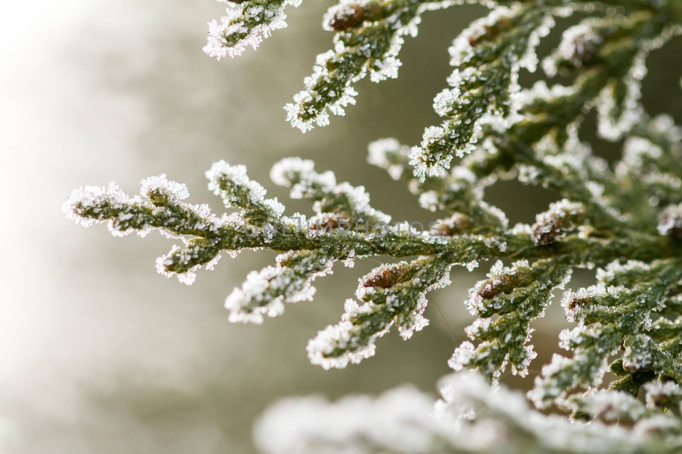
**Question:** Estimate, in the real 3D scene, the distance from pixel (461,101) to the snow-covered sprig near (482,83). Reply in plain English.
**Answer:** Pixel (461,101) and the snow-covered sprig near (482,83) are 0.3 centimetres apart.

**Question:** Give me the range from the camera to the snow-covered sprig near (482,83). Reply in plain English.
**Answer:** The snow-covered sprig near (482,83) lies at roughly 6.1 centimetres from the camera.

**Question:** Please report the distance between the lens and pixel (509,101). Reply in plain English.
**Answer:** From the viewpoint of this photo, pixel (509,101) is 6.1 centimetres away.

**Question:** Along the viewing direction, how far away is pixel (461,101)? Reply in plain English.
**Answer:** The scene depth at pixel (461,101) is 6.3 centimetres.

